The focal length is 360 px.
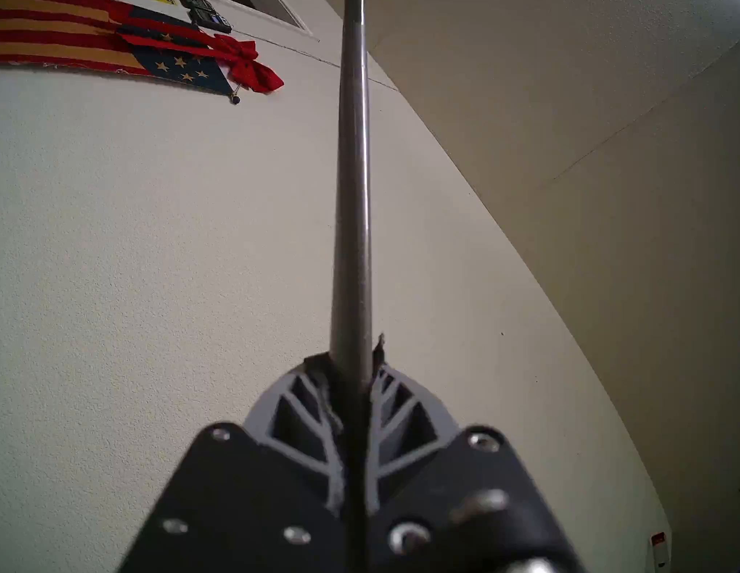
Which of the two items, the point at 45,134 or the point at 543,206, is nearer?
the point at 45,134

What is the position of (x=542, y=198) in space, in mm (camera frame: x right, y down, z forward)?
(883, -446, 1758)

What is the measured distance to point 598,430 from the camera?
1.453 metres

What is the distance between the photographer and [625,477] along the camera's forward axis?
1.432m

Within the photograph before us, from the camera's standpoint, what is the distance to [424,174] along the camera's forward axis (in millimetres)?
1565

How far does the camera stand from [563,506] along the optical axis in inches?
38.15

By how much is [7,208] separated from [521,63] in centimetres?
206.0

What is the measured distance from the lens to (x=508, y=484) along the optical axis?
0.069 m

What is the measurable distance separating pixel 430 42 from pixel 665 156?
1356mm

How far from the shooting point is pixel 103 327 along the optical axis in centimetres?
42.8

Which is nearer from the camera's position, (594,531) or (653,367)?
(594,531)

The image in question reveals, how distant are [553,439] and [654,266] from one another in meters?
1.020

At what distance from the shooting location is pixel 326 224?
0.880 m

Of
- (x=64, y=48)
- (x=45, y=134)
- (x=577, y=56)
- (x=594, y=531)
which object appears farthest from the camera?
(x=577, y=56)

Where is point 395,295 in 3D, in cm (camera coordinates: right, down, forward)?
(6.8, 2.4, 92.7)

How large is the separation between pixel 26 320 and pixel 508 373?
119.3 cm

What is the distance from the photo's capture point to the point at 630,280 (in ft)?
5.281

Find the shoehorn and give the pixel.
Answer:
(352, 157)
